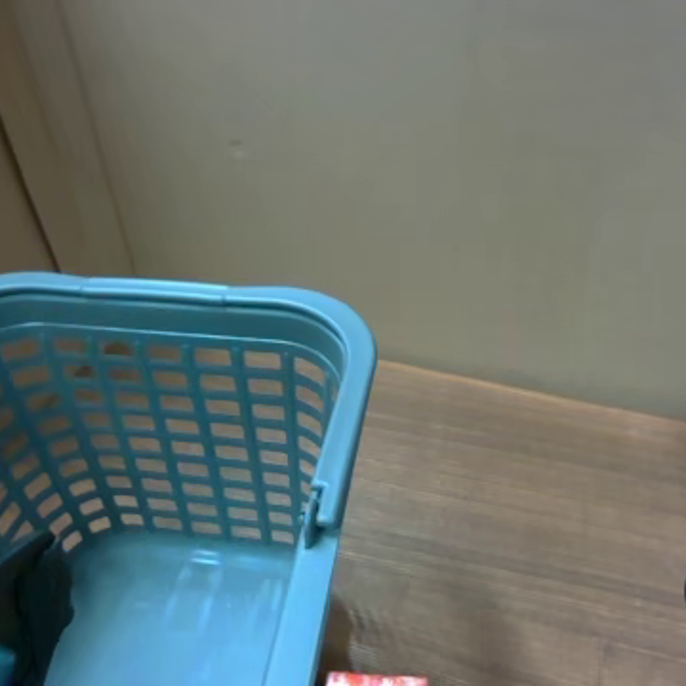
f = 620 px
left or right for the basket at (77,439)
Left

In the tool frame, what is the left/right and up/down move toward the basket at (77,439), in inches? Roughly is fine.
9 inches to the left, 8 inches down

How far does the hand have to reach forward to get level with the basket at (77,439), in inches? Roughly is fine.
13 inches

